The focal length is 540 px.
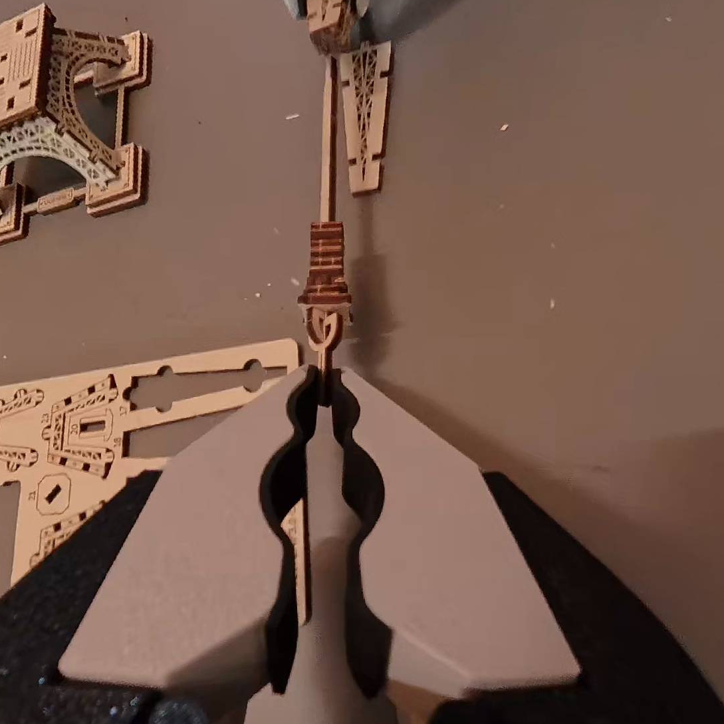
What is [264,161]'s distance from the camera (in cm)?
20.9

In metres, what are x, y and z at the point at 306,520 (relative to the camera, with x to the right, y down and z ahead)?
(-0.017, 0.049, 0.156)

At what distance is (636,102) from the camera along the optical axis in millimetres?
181

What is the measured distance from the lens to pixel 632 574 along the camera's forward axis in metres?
0.134

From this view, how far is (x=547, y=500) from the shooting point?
0.144 meters

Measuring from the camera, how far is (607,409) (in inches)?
5.90

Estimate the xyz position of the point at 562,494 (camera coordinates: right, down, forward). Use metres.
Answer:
(0.053, 0.037, 0.144)

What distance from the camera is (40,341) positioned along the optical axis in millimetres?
205

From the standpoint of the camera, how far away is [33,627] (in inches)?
2.45

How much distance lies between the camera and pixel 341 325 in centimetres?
14.9

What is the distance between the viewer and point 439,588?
0.073 metres

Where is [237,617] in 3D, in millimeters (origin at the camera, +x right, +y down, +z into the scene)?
(-17, 34, 66)
